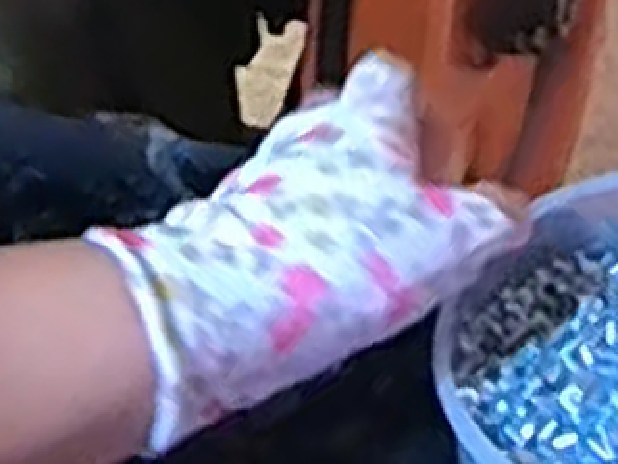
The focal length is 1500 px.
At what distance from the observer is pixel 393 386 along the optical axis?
1.705 feet

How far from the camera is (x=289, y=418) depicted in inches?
20.32

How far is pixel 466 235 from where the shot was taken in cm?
41.3

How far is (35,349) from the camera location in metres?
0.355

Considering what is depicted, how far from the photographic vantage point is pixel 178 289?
373 mm

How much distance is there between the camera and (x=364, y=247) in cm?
39.6

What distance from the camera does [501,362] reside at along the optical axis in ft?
1.522

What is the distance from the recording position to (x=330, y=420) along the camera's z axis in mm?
512

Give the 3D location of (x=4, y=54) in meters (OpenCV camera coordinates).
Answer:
(-0.129, -0.075, 0.647)

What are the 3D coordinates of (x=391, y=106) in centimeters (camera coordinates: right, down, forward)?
(2.5, -3.7, 44.9)

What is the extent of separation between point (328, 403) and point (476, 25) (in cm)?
31.1

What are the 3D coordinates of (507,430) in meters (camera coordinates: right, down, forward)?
(0.059, 0.059, 0.443)

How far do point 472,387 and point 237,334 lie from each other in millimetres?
110

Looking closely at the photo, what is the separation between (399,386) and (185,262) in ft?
0.519

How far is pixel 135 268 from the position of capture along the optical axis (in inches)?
14.74
